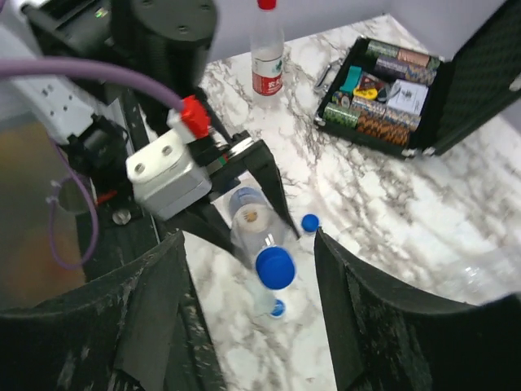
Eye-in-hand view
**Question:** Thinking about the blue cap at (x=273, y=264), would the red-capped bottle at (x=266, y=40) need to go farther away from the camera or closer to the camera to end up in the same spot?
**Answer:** closer

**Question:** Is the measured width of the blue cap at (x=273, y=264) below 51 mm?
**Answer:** yes

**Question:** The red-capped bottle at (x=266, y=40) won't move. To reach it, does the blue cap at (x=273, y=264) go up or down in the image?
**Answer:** up

